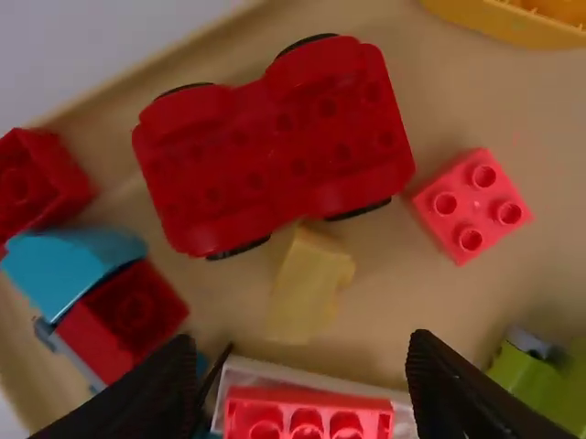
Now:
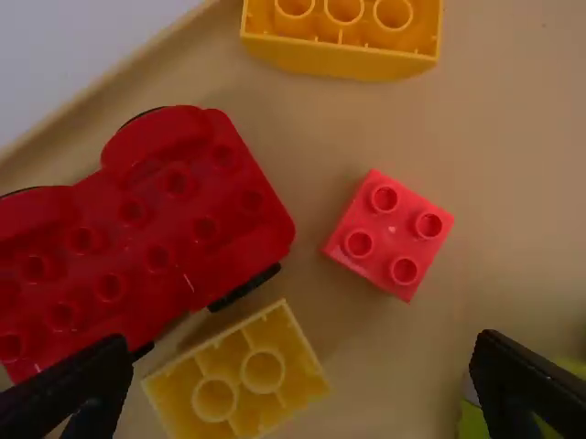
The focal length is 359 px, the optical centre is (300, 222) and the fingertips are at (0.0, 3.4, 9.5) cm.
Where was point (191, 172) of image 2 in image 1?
[342, 101]
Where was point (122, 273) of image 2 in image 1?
[261, 174]
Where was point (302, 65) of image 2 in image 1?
[456, 16]
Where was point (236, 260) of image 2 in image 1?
[361, 185]
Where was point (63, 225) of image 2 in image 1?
[225, 122]
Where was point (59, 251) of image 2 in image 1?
[216, 142]
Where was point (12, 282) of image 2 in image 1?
[179, 161]
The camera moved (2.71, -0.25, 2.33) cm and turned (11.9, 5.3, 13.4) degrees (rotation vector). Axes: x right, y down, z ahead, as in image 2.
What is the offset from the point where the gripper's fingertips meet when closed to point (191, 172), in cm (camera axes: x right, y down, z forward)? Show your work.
In image 1: (342, 101)
Lens distortion: small
With the camera's turn undone = (342, 101) rotated by (-11.9, -5.3, -13.4) degrees = (288, 177)
Shift in x = 288 − 191 = 97 px
Pixels from centre = 288 − 300 = -12 px
Depth = (focal length × move right − pixels from centre × move ahead) / shift = (359 × 2.71 − (-12) × 2.33) / 97 = (972.89 − (-27.96)) / 97 = 1000.85 / 97 = 10.3 cm
Right of the camera = (x − centre x) × depth / focal length = (191 − 300) × 10.3 / 359 = -3.1 cm
Down from the camera = (y − centre y) × depth / focal length = (172 − 222) × 10.3 / 359 = -1.4 cm
Offset = (right, down, depth) − fingertips = (-3.1, -1.4, 10.3) − (0.0, 3.4, 9.5) = (-3.1, -4.8, 0.8) cm
Between the fingers? no
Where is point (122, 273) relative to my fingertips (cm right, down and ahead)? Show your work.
In image 1: (261, 174)
Lens distortion: small
With the camera's turn undone = (261, 174) rotated by (-11.9, -5.3, -13.4) degrees = (226, 263)
Shift in x = 226 − 122 = 104 px
Pixels from centre = 226 − 300 = -74 px
Depth = (focal length × move right − pixels from centre × move ahead) / shift = (359 × 2.71 − (-74) × 2.33) / 104 = (972.89 − (-172.42)) / 104 = 1145.31 / 104 = 11.0 cm
Right of the camera = (x − centre x) × depth / focal length = (122 − 300) × 11.0 / 359 = -5.5 cm
Down from the camera = (y − centre y) × depth / focal length = (273 − 222) × 11.0 / 359 = 1.6 cm
Offset = (right, down, depth) − fingertips = (-5.5, 1.6, 11.0) − (0.0, 3.4, 9.5) = (-5.5, -1.8, 1.5) cm
Between the fingers? no
